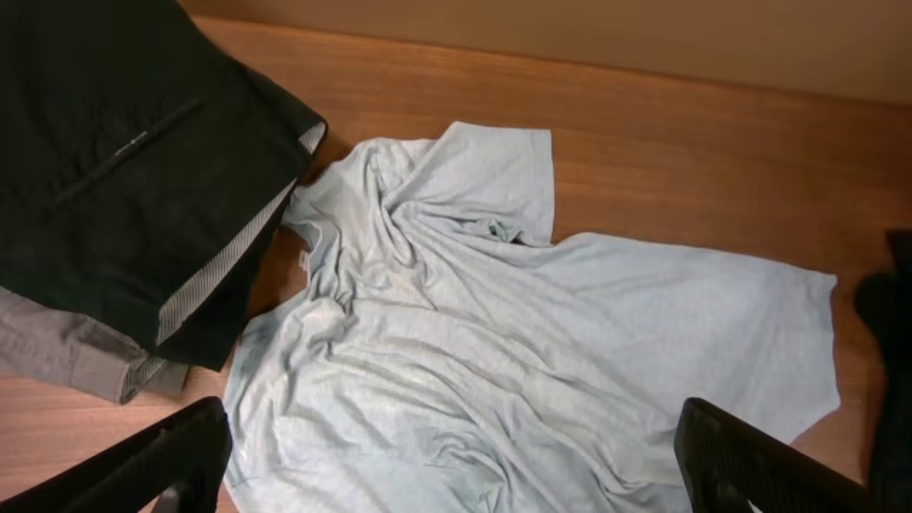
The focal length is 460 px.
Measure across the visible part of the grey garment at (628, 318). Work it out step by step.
Actual size ≈ 63.2 cm
Edge pixels: (255, 318), (830, 318)
Apparent size = 830 − 255 = 575 px
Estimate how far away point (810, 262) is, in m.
0.55
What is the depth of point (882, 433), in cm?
50.5
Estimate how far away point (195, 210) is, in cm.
35.2
